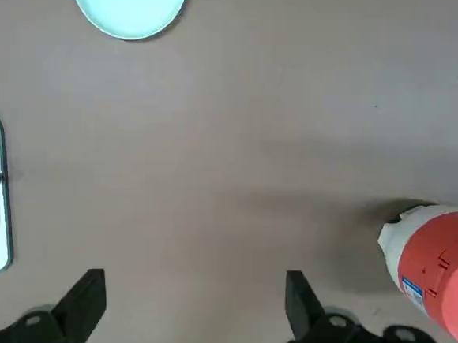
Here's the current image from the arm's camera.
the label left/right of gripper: Right.
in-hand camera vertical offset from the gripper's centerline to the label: 0.155 m down.
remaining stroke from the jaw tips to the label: 0.276 m.
